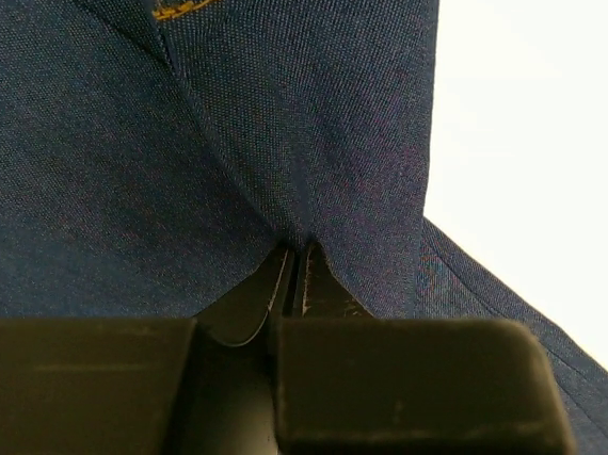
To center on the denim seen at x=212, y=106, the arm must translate left.
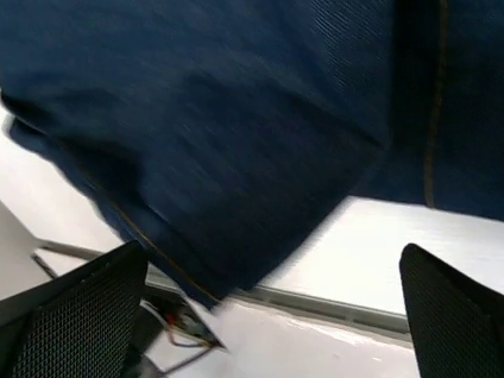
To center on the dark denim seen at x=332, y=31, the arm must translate right.
